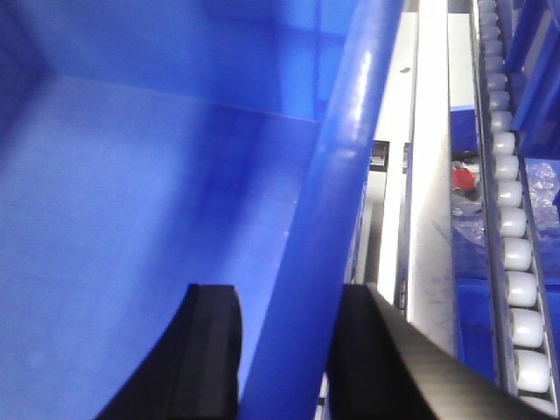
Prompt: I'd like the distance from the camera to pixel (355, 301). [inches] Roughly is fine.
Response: 4 inches

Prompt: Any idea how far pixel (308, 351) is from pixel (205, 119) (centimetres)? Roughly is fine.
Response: 25 centimetres

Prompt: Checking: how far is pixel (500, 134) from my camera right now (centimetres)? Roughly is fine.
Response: 50 centimetres

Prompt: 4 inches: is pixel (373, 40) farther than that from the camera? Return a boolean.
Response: true

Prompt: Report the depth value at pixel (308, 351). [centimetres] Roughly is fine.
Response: 9 centimetres

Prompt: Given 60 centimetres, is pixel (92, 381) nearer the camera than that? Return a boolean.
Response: true

